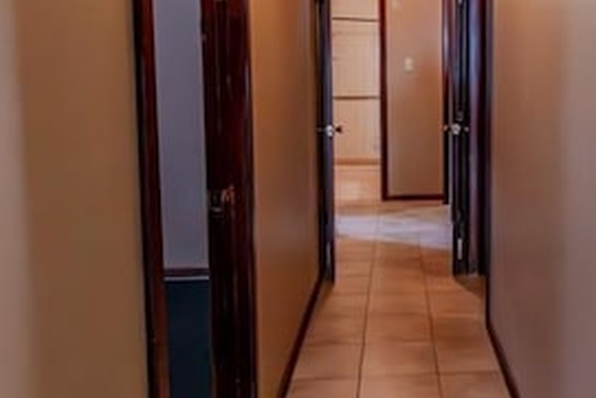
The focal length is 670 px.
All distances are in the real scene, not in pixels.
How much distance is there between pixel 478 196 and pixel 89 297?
3109 mm

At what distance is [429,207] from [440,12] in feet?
5.95

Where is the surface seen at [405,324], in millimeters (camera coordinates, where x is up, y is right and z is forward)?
(-639, 569, 3514)

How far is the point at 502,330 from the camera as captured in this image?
116 inches

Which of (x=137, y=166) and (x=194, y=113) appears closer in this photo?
(x=137, y=166)

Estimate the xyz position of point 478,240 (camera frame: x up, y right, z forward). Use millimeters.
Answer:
(-257, 1112, 4058)

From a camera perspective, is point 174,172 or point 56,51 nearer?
point 56,51

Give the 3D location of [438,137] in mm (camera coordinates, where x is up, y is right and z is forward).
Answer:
(585, 1338, 6242)

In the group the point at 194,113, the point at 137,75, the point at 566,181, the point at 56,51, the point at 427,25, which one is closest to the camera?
the point at 56,51

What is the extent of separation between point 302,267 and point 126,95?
224cm

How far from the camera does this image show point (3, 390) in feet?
2.99

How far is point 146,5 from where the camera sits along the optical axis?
1.26m

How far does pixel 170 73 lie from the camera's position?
4.21 meters

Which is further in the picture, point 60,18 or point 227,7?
point 227,7

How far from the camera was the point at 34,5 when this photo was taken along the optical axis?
3.08 feet

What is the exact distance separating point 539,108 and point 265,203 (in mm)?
1009

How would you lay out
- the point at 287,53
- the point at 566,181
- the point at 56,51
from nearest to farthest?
the point at 56,51, the point at 566,181, the point at 287,53

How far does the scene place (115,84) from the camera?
3.87 feet

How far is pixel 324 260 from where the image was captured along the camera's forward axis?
163 inches

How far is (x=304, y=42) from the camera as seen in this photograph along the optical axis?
3428 millimetres

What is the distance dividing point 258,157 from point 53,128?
1.34 meters

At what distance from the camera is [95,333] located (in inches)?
45.2

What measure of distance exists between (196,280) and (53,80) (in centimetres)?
340
